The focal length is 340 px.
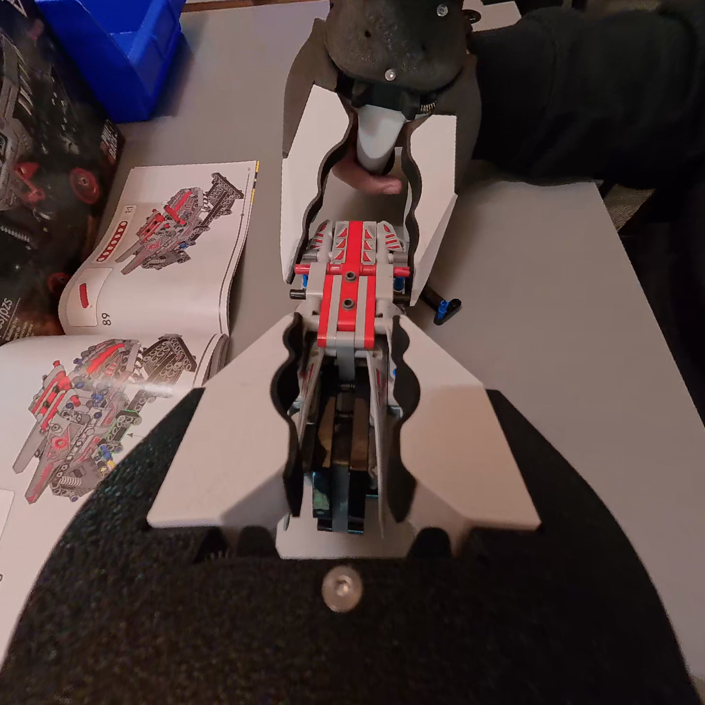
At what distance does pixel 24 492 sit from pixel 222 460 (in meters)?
0.222

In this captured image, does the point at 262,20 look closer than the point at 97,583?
No

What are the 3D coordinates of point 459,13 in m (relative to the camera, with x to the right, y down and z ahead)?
(0.056, -0.175, 0.178)

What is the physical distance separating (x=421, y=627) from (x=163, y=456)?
0.060 metres

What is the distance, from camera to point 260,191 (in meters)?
0.314

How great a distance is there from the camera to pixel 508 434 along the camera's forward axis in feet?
0.267

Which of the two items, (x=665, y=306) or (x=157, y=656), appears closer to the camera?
(x=157, y=656)

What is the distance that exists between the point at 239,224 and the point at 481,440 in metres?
0.286

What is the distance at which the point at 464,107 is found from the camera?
18.5 centimetres

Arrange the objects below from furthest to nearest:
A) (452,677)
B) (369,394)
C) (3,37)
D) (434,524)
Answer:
1. (3,37)
2. (369,394)
3. (434,524)
4. (452,677)

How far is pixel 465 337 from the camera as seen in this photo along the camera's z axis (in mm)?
244

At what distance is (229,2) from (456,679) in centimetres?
69.9

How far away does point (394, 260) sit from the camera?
0.185 meters

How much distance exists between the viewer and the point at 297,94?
0.590ft

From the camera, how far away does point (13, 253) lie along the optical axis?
22.0cm

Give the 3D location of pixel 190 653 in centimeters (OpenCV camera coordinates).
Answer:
(-2.1, 3.9, 4.3)

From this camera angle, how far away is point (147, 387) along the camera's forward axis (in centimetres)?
21.0

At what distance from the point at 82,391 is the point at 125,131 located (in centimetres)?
31.4

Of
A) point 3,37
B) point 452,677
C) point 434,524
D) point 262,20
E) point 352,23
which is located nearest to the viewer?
point 452,677

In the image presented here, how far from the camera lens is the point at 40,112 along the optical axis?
0.821 ft

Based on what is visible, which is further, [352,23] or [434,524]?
[352,23]

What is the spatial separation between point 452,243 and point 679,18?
0.205 meters

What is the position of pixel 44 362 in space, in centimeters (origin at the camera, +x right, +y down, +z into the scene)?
(-19.0, 0.6, 20.7)
